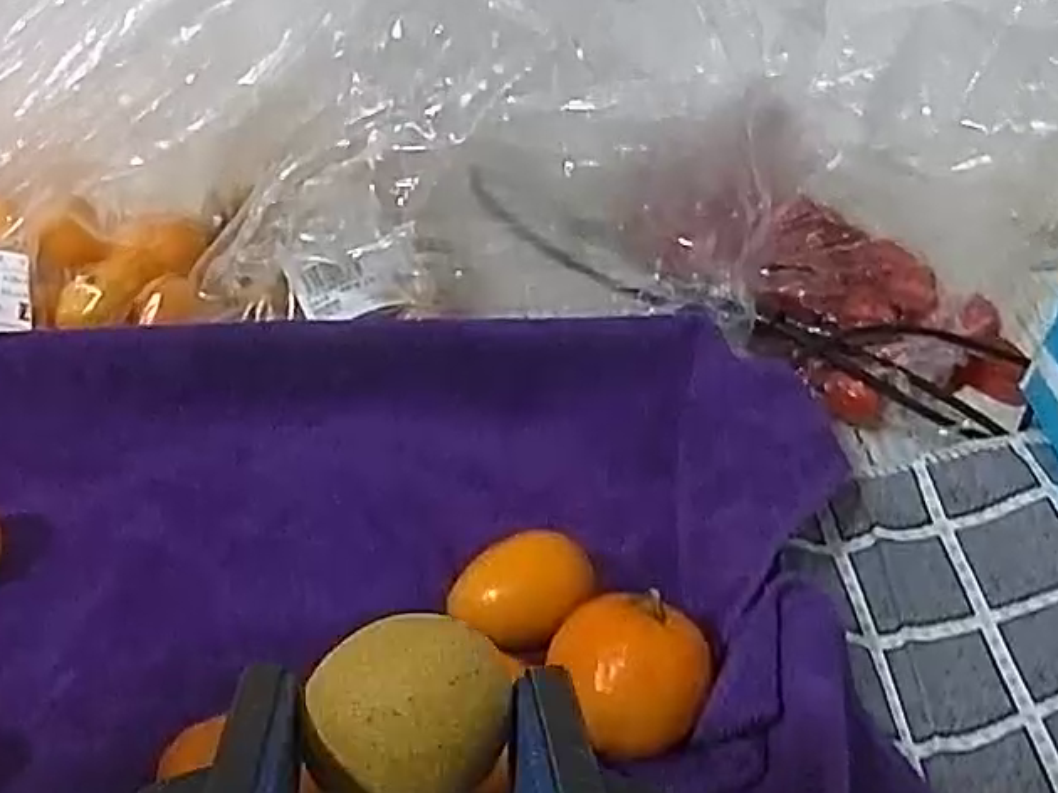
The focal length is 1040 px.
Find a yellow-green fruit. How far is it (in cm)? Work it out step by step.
Pixel: (407, 698)
Edges: (306, 719), (506, 719)
Span in the image = 506 − 306 = 200 px
Actual span ≈ 2.2 cm
Depth = focal length × actual span / span in the image = 1040 × 2.2 / 200 = 11.4 cm
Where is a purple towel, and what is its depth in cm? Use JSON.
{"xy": [212, 499], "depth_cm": 35.4}
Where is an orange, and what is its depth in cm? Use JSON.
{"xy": [632, 652], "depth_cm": 24.9}
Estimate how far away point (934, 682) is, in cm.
27.3
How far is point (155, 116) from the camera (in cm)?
41.5
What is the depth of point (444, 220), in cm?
37.0
